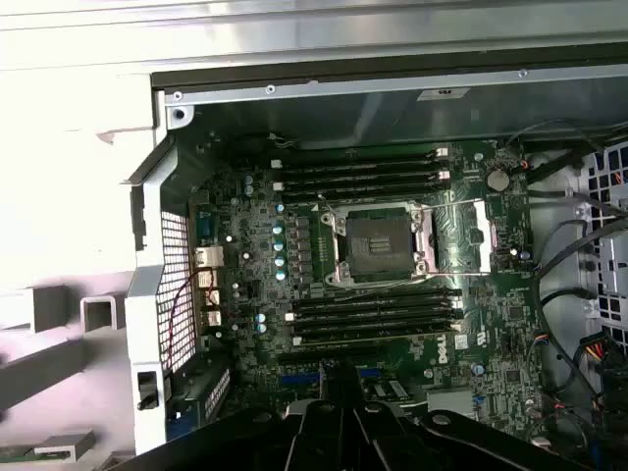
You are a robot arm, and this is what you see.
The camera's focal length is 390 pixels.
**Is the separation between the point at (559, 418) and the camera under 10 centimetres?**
No

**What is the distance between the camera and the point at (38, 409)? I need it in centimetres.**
The camera is 36.1 centimetres from the point at (38, 409).

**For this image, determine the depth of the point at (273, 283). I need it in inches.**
I'd estimate 13.9 inches.

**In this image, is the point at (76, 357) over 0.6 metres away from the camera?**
No

